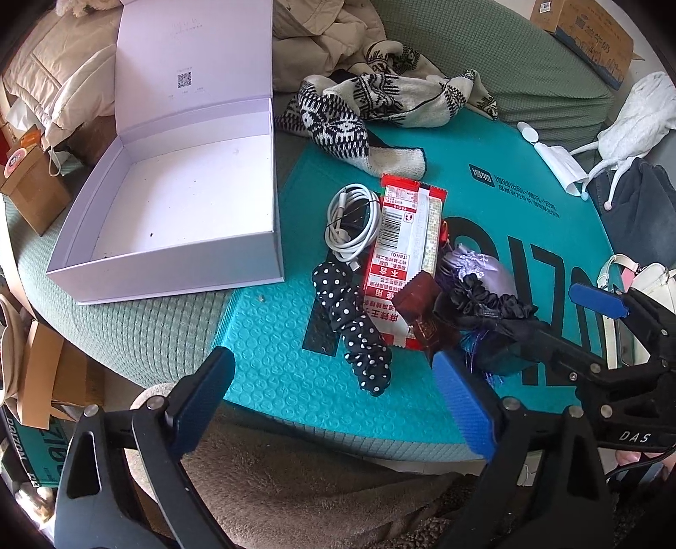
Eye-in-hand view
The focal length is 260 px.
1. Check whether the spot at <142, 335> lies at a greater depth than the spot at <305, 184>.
no
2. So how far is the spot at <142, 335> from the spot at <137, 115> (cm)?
28.3
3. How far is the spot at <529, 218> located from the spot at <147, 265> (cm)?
44.1
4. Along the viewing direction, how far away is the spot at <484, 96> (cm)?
44.7
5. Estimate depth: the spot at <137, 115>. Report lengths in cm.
22.2
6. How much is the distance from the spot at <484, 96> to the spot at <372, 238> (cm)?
58.2
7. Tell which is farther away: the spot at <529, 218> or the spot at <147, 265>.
spot at <529, 218>
